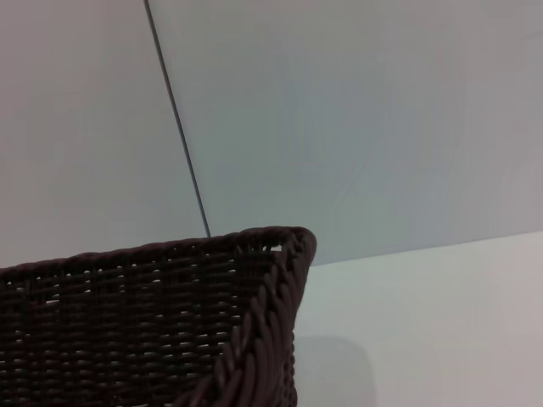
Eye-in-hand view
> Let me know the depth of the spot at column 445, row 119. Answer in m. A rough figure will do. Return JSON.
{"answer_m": 0.48}
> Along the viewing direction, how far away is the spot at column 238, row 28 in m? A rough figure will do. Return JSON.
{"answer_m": 0.46}
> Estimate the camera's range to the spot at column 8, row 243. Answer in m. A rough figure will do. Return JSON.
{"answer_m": 0.55}
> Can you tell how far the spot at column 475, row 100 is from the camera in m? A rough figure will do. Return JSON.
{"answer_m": 0.47}
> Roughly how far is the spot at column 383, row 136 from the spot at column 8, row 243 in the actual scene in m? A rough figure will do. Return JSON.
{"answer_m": 0.41}
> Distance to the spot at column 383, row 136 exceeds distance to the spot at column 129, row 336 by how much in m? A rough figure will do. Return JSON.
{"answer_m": 0.16}
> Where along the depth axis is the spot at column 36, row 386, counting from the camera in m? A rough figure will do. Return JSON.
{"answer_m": 0.34}
